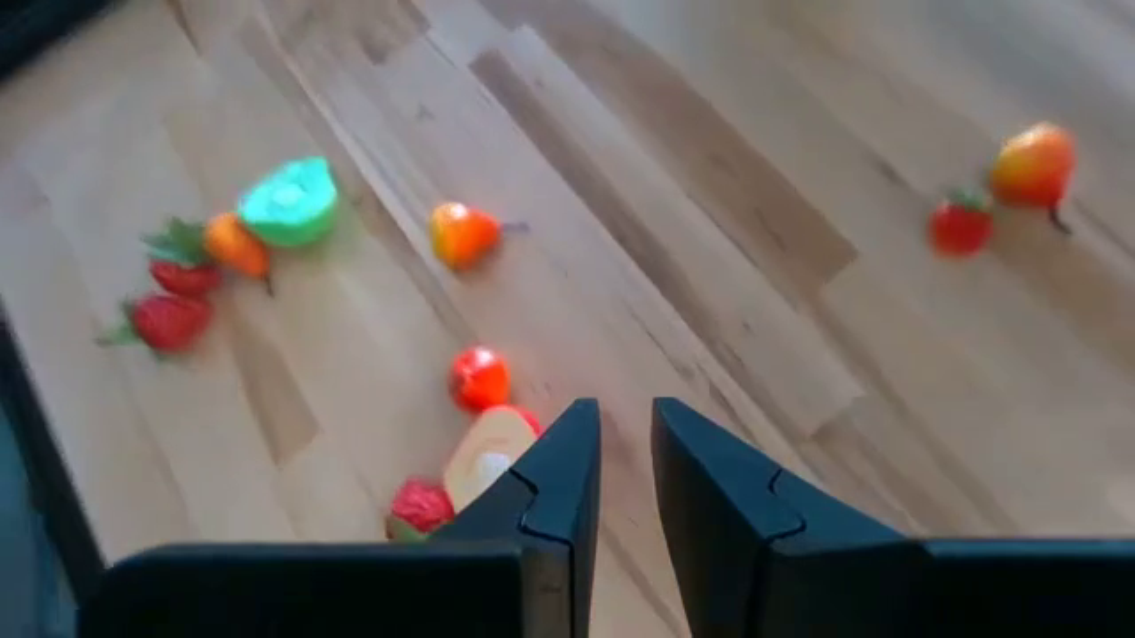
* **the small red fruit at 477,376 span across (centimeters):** 2.9
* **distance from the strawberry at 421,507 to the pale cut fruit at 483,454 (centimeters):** 3.6
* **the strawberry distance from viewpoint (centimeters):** 25.2
